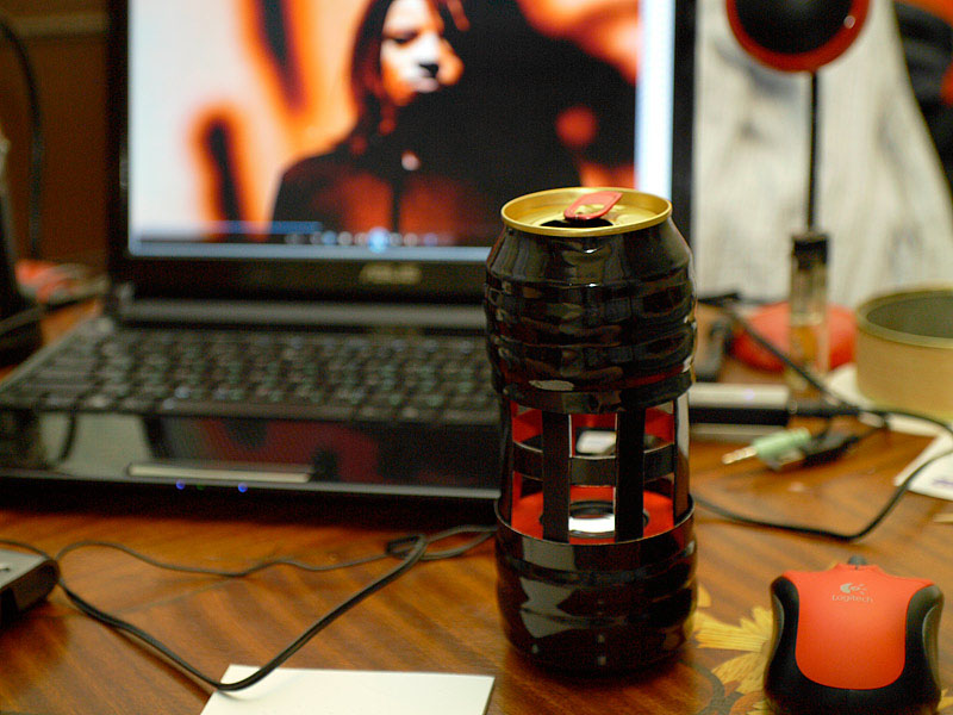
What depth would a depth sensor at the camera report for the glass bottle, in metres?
0.687 m
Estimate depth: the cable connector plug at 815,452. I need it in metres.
0.630 m
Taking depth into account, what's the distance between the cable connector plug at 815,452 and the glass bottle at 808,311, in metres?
0.084 m
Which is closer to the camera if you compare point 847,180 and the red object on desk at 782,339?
the red object on desk at 782,339
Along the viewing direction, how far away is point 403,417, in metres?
0.621 m
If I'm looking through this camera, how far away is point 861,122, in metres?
0.970 m
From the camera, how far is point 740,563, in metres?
0.562 m
